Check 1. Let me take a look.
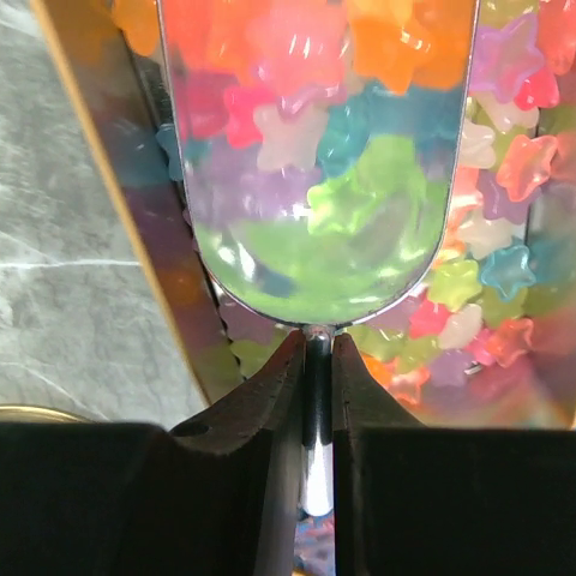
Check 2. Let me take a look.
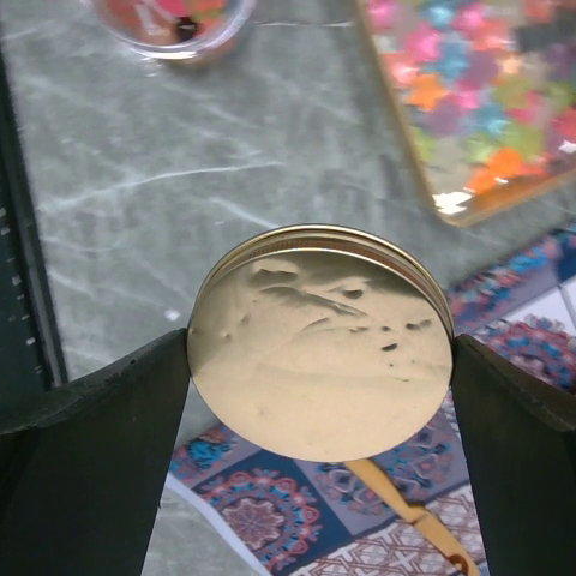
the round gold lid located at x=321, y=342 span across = 77 mm
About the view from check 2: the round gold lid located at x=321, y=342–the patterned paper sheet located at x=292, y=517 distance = 293 mm
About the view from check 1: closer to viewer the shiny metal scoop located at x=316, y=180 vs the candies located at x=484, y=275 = the shiny metal scoop
